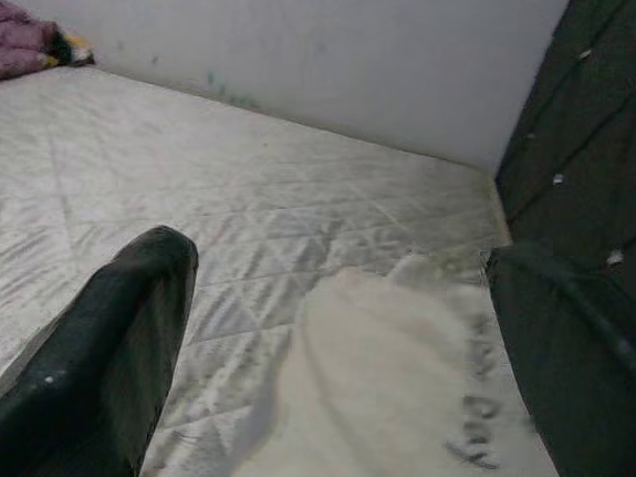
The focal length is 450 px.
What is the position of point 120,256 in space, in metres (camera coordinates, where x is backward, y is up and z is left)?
(-0.080, -0.003, 0.035)

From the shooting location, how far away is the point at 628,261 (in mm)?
491

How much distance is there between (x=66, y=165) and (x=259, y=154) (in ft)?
1.300

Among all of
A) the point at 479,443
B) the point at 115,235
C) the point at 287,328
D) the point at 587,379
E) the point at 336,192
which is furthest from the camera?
the point at 336,192

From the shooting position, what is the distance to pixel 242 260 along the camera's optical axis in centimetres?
68.9

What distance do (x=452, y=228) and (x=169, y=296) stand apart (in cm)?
86.1

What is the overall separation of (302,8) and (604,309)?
123.5 cm

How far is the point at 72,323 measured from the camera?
0.061 m

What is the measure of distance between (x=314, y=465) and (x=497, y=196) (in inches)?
35.33

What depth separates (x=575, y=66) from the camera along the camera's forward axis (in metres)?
0.813

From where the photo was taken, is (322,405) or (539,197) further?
(539,197)

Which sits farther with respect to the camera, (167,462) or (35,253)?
(35,253)

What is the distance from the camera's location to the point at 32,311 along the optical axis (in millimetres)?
530

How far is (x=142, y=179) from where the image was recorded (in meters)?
0.840

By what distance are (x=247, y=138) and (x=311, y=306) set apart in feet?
2.319

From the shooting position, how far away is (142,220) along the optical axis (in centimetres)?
72.8

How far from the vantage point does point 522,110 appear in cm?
108.7

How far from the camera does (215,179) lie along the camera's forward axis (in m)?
0.892

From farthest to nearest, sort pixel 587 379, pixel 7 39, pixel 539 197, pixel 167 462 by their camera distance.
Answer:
pixel 7 39 > pixel 539 197 > pixel 167 462 > pixel 587 379

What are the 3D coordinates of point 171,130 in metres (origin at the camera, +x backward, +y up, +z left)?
(-1.066, 0.259, 0.349)

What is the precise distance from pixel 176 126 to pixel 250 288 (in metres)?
0.620

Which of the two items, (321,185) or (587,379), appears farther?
(321,185)

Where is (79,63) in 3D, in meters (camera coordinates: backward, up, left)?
(-1.349, 0.534, 0.730)
